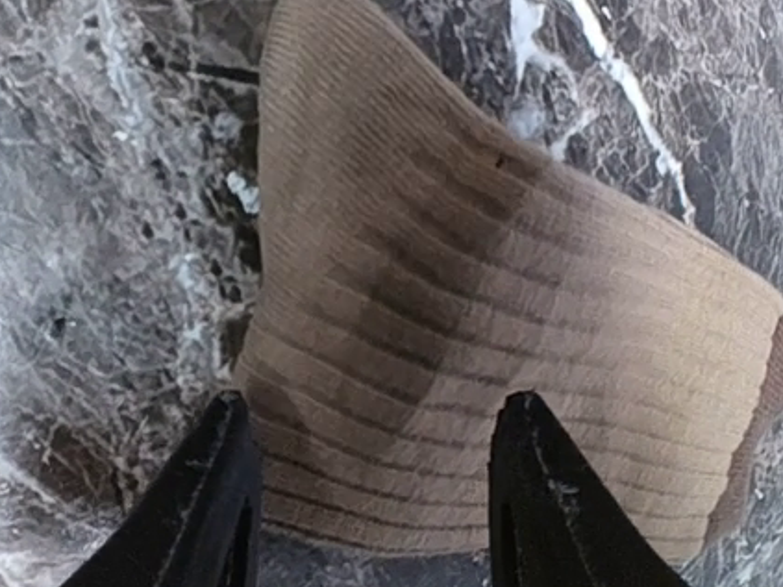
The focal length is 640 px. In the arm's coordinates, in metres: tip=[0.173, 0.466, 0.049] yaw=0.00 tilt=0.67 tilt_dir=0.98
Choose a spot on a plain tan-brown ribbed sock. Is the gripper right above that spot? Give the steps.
Plain tan-brown ribbed sock: at (450, 273)
Going straight down, the gripper lands at: (319, 374)
Error right in the image ≈ 0.022 m
Error up in the image ≈ 0.016 m
Image right, in the arm's axes = (cos(yaw), sin(yaw)) = (cos(0.00), sin(0.00)) = (1.000, 0.000)
Image up, in the arm's axes = (-sin(yaw), cos(yaw)) = (0.000, 1.000)
Move = error right × image right + error up × image up = 0.022 × (1.000, 0.000) + 0.016 × (0.000, 1.000) = (0.022, 0.016) m
Target = tip + move = (0.173, 0.466) + (0.022, 0.016) = (0.195, 0.482) m
Distance to move = √(0.022² + 0.016²) = 0.027 m
Lined up (within 0.02 m)? 0.027 ≥ 0.02, so no
